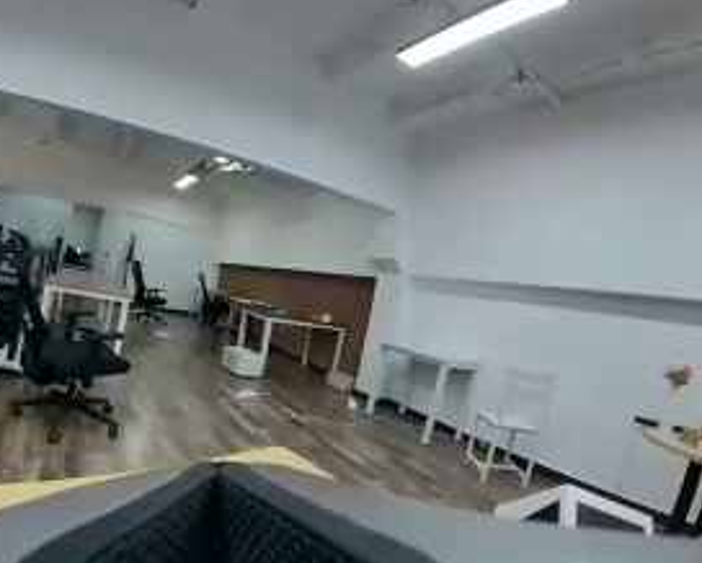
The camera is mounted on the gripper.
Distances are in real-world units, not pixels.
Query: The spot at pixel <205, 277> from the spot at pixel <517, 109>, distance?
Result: 4.84 metres.
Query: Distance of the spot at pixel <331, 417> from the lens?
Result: 3.68 metres.
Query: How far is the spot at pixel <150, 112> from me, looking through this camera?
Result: 2.76 metres.
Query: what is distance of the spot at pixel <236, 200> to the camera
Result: 6.60 metres.
